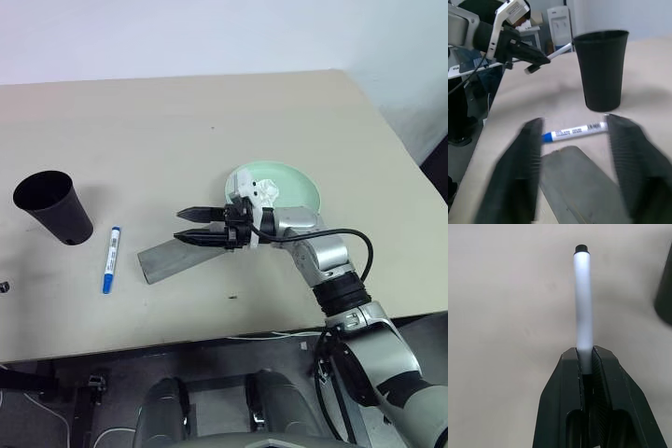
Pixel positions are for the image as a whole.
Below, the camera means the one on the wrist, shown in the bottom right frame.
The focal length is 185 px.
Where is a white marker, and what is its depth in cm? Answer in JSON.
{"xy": [583, 307], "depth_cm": 9.0}
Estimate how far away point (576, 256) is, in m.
0.093
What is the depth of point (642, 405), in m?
0.060
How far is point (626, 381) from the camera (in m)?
0.067
